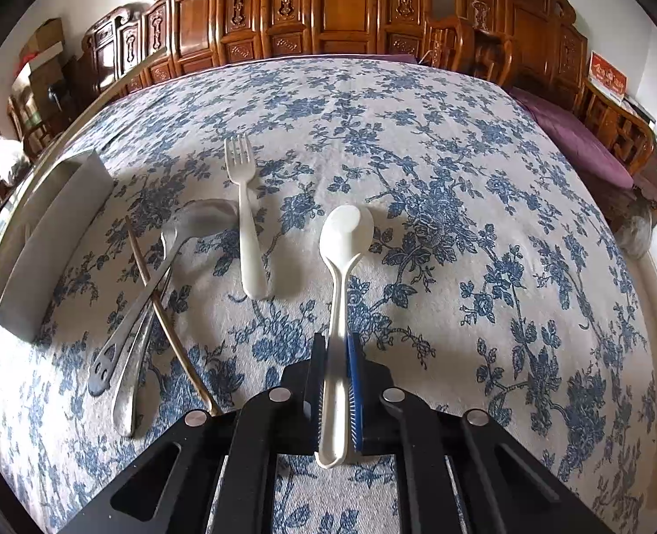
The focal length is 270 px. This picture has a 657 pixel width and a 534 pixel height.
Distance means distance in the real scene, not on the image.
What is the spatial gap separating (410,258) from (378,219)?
0.115ft

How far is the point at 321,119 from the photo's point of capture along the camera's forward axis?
25.9cm

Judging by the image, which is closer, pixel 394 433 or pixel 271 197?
pixel 394 433

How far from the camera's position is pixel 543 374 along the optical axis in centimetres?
11.0

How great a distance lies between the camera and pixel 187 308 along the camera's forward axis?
143 mm

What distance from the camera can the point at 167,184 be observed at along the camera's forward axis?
0.698ft

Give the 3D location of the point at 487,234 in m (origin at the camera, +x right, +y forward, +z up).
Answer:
(0.111, 0.166, 0.024)

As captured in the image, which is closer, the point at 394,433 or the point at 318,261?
the point at 394,433

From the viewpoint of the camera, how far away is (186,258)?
0.535 ft

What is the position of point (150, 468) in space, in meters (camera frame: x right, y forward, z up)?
(-0.045, 0.043, -0.050)

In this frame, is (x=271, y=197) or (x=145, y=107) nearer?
(x=271, y=197)

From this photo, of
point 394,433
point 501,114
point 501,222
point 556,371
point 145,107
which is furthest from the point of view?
point 145,107

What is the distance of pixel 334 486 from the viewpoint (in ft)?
0.299

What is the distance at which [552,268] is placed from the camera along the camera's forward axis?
0.481 feet

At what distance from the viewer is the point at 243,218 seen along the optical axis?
0.554 ft

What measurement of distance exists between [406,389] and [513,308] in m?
0.083

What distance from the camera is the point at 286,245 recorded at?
0.165 meters

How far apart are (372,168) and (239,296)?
0.140m

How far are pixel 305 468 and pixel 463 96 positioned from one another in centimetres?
47.7

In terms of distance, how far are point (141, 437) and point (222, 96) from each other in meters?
0.432

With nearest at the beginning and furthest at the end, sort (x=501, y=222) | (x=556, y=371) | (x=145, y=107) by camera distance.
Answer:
(x=556, y=371)
(x=501, y=222)
(x=145, y=107)

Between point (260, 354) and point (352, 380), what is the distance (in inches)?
2.38

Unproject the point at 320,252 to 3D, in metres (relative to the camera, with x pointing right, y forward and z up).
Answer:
(-0.005, 0.161, 0.009)
